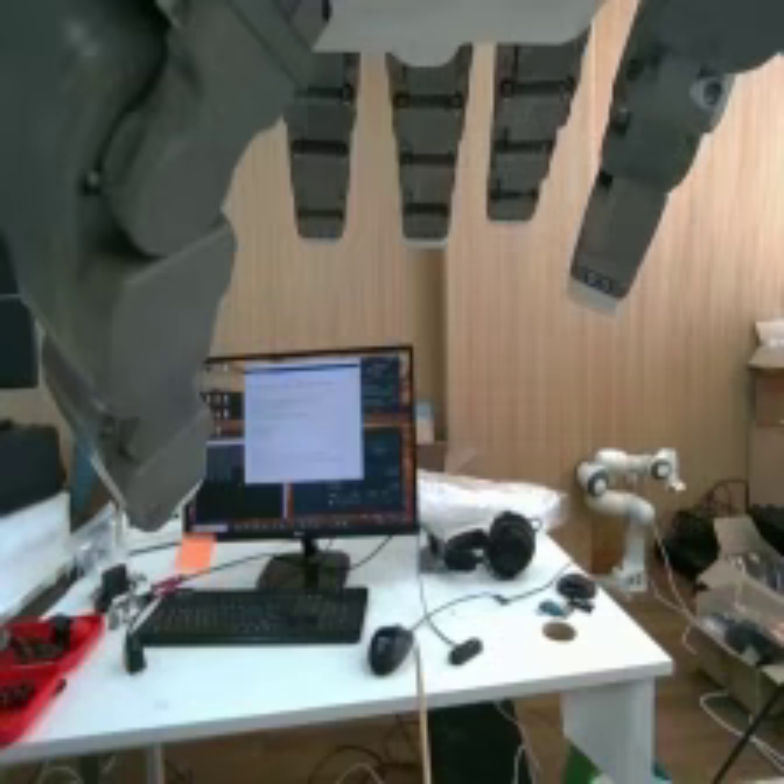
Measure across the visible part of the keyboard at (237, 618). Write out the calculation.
Actual span ≈ 43.5 cm
Edge pixels: (144, 620), (361, 616)
Apparent span = √((361 - 144)² + (620 - 616)²) = 217 px
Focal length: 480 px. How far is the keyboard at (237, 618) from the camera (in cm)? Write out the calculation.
Distance from the camera = focal length × actual span / apparent span = 480 × 43.5 / 217 = 96.2 cm
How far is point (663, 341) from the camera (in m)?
2.875
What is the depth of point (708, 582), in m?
2.178
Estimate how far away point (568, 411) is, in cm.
280.6
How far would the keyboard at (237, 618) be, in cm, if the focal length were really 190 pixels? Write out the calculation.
Distance from the camera = focal length × actual span / apparent span = 190 × 43.5 / 217 = 38.1 cm
